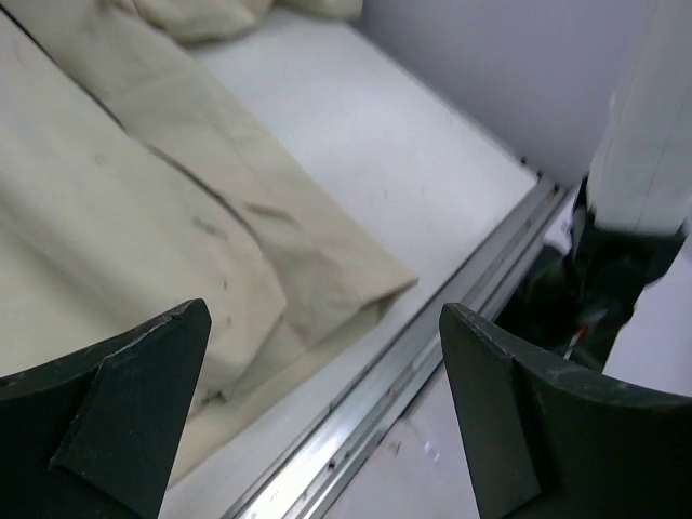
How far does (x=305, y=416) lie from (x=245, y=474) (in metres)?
0.055

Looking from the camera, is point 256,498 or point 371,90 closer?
point 256,498

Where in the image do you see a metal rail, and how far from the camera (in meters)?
(378, 406), 0.331 meters

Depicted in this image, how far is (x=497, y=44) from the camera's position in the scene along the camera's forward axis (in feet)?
1.900

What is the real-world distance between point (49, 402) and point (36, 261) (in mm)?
267

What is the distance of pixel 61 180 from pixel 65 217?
2.9cm

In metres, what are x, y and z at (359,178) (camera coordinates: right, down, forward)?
(0.024, -0.095, 0.475)

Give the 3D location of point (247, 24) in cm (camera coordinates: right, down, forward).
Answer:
(-10.9, -28.8, 50.6)

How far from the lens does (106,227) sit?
0.859 ft

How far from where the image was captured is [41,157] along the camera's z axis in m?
0.264

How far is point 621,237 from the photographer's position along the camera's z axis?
0.992 feet

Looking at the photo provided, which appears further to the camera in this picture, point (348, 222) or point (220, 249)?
point (348, 222)

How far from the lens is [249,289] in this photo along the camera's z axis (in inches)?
11.20

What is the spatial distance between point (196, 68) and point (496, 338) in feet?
1.359

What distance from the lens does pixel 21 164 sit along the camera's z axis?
253 mm

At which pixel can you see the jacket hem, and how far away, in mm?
[314, 292], 336 mm

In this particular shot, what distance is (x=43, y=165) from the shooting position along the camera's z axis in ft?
0.857

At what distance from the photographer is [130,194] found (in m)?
0.283

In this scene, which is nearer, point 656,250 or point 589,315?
point 656,250
